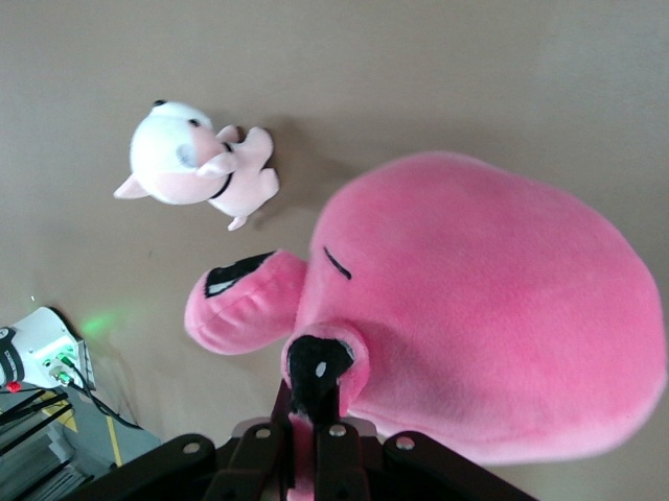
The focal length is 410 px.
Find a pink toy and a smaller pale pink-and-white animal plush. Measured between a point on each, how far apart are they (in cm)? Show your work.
Pink toy: at (482, 315), depth: about 18.1 cm
Smaller pale pink-and-white animal plush: at (182, 162), depth: about 41.9 cm
Offset in the image plane: about 25.7 cm
Depth offset = 41.9 - 18.1 = 23.8 cm
Straight-line distance = sqrt(offset in the image plane^2 + depth offset^2) = sqrt(25.7^2 + 23.8^2) = 35.0 cm
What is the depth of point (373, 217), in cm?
20.1
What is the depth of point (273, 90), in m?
0.515
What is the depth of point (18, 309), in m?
1.109
